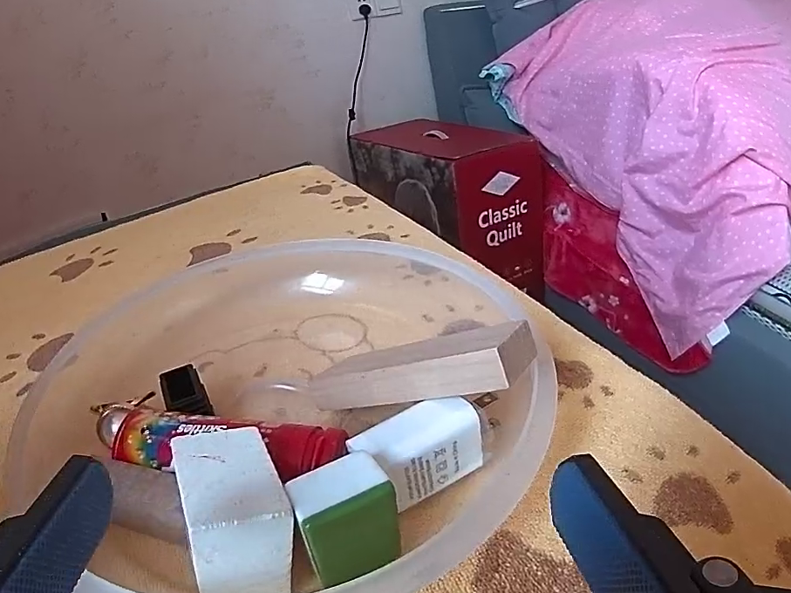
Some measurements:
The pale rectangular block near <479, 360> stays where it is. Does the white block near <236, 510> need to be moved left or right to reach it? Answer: right
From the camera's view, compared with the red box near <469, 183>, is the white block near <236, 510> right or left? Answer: left
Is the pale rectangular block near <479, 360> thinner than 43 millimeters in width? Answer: Yes.
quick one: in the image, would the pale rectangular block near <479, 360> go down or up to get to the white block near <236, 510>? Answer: down
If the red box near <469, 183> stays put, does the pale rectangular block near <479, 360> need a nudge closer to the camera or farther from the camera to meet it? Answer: farther
